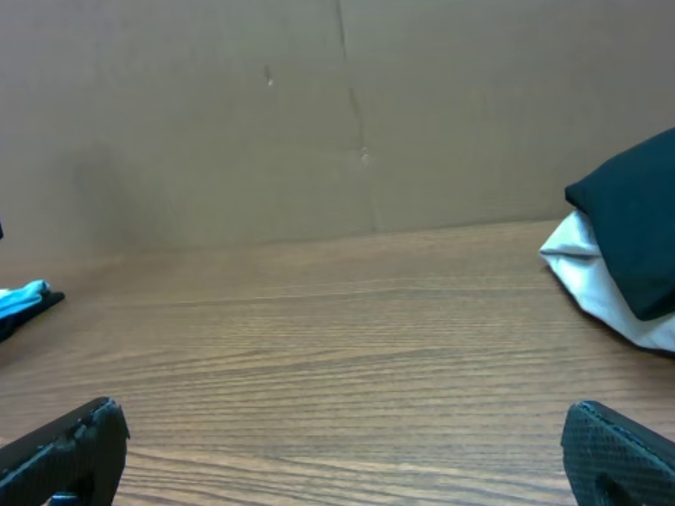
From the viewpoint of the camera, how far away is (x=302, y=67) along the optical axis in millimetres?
558

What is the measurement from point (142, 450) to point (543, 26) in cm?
55.4

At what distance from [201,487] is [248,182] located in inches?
16.56

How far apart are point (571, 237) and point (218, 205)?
0.464 meters

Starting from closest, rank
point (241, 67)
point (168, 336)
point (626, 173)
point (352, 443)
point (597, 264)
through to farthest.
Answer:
point (352, 443) → point (626, 173) → point (597, 264) → point (168, 336) → point (241, 67)

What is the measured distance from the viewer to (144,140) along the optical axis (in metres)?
0.651

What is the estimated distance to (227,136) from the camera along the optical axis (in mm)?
623

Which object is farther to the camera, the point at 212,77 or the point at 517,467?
the point at 212,77

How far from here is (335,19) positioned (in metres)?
0.525

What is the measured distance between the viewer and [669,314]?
31.2cm

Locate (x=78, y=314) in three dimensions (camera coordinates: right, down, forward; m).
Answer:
(-0.328, 0.079, 0.594)

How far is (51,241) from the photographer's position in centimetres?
78.0

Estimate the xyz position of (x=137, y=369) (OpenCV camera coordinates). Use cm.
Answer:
(-19.5, 11.4, 45.8)

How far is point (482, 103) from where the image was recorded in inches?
21.20

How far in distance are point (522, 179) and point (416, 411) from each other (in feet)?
1.155

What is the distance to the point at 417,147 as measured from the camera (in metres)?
0.578

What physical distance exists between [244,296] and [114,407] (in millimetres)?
469

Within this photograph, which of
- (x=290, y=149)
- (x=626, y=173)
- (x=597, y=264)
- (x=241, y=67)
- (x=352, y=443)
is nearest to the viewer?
(x=352, y=443)

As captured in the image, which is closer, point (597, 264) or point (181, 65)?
point (597, 264)

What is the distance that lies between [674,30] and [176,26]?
21.67 inches

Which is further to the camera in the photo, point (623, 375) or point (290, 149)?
point (290, 149)

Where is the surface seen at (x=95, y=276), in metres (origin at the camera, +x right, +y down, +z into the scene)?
(-0.363, 0.035, 0.705)

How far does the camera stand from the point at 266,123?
60.2 cm
